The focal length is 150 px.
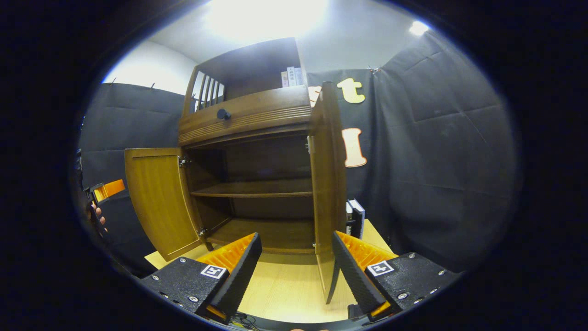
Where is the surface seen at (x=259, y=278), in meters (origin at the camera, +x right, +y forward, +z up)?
(-0.141, 0.422, -0.500)

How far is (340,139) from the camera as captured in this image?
0.19 meters

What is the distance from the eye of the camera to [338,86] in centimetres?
92.6

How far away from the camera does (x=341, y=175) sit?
0.20 metres

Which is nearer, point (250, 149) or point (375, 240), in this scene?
point (375, 240)

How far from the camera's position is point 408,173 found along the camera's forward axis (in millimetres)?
678

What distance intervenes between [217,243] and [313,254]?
0.44 metres

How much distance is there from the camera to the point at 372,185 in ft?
2.88

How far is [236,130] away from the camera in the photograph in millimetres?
446

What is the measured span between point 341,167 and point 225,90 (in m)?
0.85

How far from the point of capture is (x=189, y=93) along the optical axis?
0.47m

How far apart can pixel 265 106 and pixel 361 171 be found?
2.454 feet

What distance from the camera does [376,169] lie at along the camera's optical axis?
0.86m

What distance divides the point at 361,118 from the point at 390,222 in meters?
0.84

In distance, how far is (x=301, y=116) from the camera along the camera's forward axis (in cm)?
41.3

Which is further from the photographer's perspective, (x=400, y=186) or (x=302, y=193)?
(x=400, y=186)

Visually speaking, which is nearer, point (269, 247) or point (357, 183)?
point (269, 247)

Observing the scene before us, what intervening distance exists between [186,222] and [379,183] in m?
1.10

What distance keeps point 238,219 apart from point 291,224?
0.34m

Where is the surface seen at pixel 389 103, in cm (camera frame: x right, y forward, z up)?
(64.9, 75.9, 50.8)

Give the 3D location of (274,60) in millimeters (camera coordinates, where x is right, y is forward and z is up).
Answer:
(-107, 551, 625)
